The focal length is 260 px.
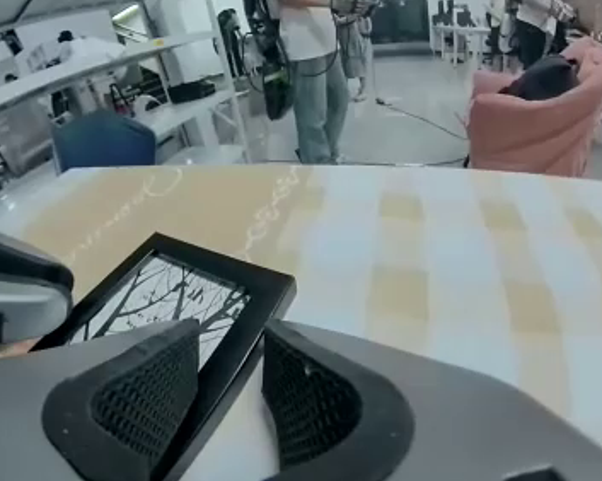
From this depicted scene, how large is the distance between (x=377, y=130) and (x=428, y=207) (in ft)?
7.86

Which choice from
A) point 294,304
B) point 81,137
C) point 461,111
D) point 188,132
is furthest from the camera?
point 461,111

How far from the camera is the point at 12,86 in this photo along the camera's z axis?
0.38 meters

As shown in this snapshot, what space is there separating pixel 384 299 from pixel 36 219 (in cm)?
42.2

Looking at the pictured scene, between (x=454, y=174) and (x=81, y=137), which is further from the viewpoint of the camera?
(x=81, y=137)

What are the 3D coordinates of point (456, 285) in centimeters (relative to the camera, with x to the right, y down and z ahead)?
(8.6, 2.6, 14.1)

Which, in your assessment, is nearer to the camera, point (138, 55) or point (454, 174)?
point (454, 174)

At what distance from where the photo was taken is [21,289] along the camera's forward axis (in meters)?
0.07

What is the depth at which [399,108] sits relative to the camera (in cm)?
267.1

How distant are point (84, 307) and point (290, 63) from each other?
132.4cm

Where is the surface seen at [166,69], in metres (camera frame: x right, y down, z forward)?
(-1.041, -1.400, 1.606)

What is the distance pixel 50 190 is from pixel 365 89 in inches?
143.24

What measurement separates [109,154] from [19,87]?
0.41 m

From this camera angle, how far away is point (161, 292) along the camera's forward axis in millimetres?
141

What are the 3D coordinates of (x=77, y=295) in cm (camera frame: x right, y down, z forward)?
(-16.5, 5.0, 15.0)

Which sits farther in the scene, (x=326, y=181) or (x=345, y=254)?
(x=326, y=181)

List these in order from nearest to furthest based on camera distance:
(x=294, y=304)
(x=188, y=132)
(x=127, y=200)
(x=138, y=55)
(x=294, y=304), (x=127, y=200), (x=138, y=55), (x=188, y=132)

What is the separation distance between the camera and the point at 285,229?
0.19m

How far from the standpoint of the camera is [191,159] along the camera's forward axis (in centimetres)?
185.3

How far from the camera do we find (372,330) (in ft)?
0.43

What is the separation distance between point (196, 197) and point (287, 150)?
6.734 feet

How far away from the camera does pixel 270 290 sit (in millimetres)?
138

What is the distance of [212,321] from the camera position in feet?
0.42
